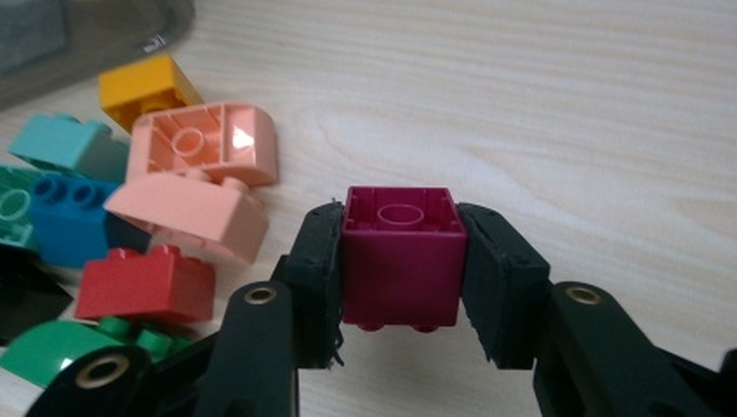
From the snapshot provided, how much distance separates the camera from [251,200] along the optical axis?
15.2 centimetres

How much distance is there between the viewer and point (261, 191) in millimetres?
169

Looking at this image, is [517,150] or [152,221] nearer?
[152,221]

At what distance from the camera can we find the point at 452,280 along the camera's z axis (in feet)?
0.299

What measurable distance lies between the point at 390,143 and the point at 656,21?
153 millimetres

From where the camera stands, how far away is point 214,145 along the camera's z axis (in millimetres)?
162

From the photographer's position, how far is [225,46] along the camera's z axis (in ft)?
0.674

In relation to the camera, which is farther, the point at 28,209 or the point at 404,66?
the point at 404,66

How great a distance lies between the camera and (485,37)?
19.5 cm

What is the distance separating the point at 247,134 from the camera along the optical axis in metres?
0.158

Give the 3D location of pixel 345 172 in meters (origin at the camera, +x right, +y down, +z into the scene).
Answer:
(-0.010, -0.016, 0.170)

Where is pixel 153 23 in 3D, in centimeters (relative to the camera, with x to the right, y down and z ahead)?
(-12.2, -10.5, 21.3)

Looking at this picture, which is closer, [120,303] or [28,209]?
[120,303]

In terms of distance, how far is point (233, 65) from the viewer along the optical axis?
0.654 ft

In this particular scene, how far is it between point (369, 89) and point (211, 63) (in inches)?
3.46

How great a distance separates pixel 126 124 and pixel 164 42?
0.068 m

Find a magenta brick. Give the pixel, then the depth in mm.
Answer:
(400,252), 89 mm

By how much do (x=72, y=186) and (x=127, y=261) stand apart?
42mm
